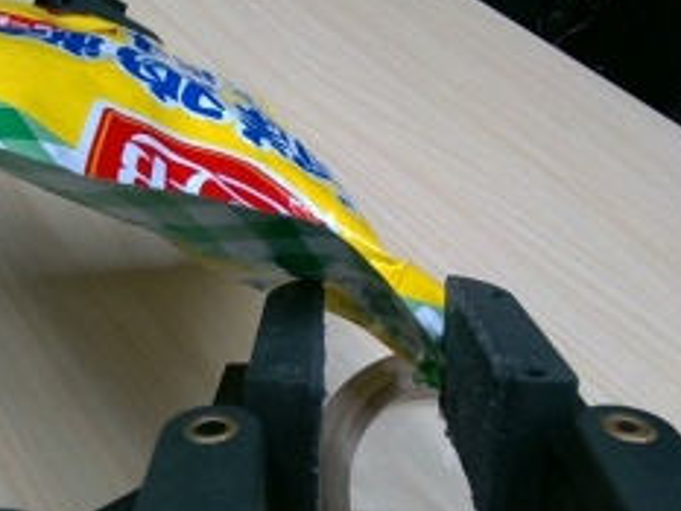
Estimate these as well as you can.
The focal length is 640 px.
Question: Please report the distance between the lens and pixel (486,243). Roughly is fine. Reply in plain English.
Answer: Pixel (486,243) sits 0.34 m from the camera.

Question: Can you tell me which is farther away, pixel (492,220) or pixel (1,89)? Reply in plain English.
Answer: Depth comparison of pixel (492,220) and pixel (1,89): the farther is pixel (492,220).

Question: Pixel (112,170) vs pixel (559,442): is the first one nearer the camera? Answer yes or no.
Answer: No.

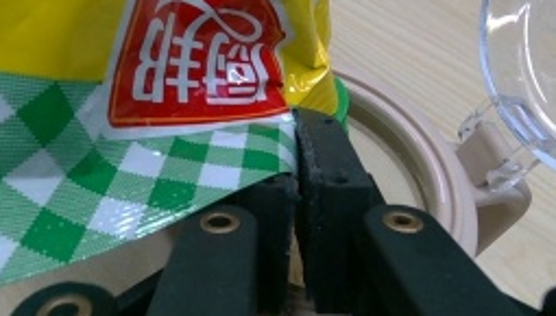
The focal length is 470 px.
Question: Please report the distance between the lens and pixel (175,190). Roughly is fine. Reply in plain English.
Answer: Pixel (175,190) sits 0.08 m from the camera.

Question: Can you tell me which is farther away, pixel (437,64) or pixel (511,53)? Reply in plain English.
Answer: Depth comparison of pixel (437,64) and pixel (511,53): the farther is pixel (437,64).

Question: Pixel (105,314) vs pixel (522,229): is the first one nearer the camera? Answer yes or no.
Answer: Yes.

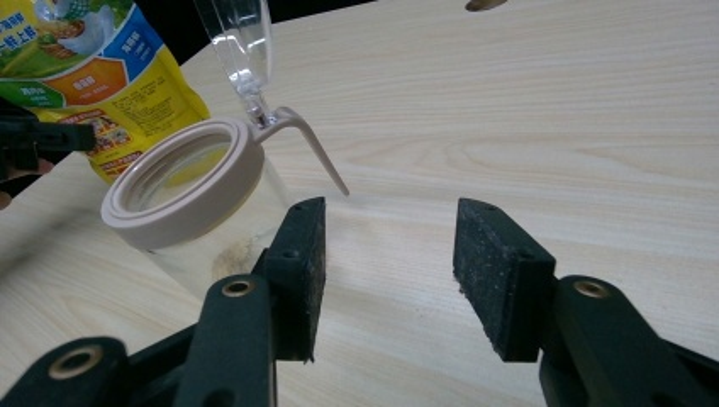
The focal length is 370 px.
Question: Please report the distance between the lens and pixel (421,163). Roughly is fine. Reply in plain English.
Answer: Pixel (421,163) sits 0.26 m from the camera.

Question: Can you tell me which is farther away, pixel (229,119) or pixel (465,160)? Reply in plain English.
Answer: Depth comparison of pixel (229,119) and pixel (465,160): the farther is pixel (465,160).

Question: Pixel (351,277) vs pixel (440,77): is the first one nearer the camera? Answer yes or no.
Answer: Yes.

